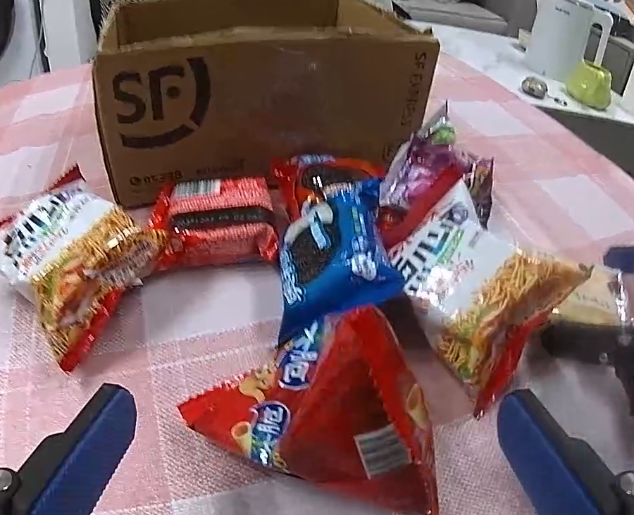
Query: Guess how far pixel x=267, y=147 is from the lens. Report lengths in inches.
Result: 11.8 inches
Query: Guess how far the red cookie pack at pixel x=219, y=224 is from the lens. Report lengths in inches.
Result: 9.9 inches
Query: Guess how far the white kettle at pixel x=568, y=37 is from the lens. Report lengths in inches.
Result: 38.3 inches
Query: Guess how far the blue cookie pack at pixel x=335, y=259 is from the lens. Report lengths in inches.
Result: 8.2 inches
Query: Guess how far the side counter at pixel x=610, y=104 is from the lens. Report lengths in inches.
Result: 39.0 inches
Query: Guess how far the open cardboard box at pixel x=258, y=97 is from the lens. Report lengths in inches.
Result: 10.6 inches
